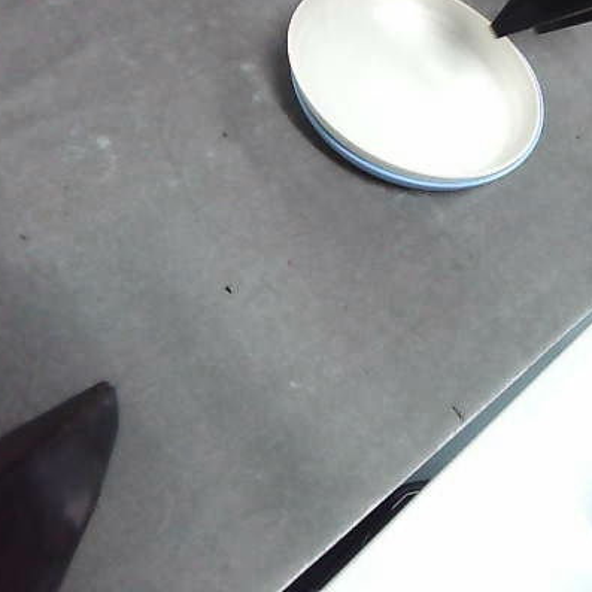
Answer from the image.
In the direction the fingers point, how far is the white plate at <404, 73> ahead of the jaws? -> 443 mm
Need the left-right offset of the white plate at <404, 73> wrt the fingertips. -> Right 26 mm
